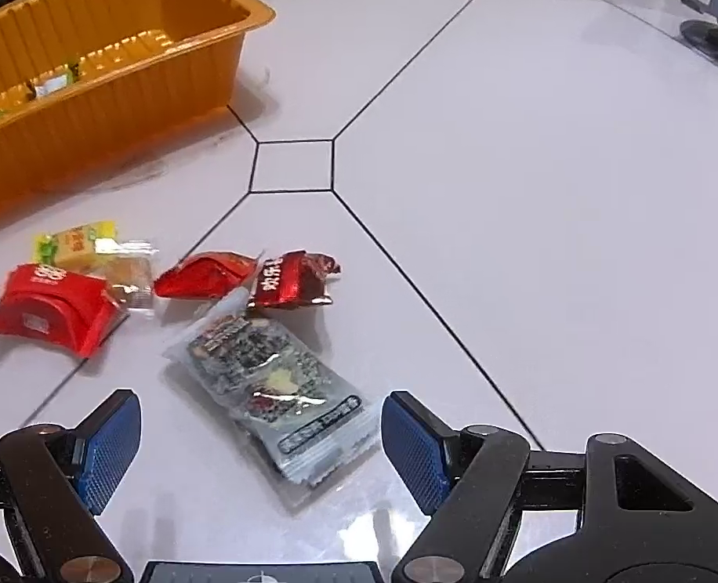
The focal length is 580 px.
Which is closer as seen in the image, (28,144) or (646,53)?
(28,144)

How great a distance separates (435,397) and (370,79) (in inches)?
9.49

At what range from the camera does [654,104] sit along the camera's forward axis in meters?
0.367

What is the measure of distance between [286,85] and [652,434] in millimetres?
310

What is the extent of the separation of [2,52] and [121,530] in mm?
395

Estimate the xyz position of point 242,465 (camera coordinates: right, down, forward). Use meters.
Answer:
(-0.043, 0.067, 0.214)

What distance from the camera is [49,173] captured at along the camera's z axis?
315 mm

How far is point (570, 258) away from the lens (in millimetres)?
279

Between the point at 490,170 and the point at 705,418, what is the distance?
17.6 cm

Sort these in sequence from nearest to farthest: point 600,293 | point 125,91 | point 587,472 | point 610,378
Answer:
1. point 587,472
2. point 610,378
3. point 600,293
4. point 125,91

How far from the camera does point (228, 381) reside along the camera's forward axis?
0.211m

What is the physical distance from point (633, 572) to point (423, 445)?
0.057m

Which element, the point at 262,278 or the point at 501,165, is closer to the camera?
the point at 262,278

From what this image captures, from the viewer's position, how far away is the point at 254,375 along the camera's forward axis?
0.695 ft

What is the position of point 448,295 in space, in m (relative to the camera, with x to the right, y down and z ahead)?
(0.041, 0.002, 0.265)

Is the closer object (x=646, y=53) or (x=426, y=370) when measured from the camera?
(x=426, y=370)

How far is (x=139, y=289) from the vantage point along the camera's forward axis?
0.830ft

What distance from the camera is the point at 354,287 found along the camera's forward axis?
10.60 inches

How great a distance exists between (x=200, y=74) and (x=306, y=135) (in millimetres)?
74

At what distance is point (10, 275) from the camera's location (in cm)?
24.8

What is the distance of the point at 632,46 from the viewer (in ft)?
1.386

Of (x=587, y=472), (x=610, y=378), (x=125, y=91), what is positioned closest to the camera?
(x=587, y=472)

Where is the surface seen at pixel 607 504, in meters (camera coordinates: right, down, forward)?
(0.035, 0.029, 0.072)
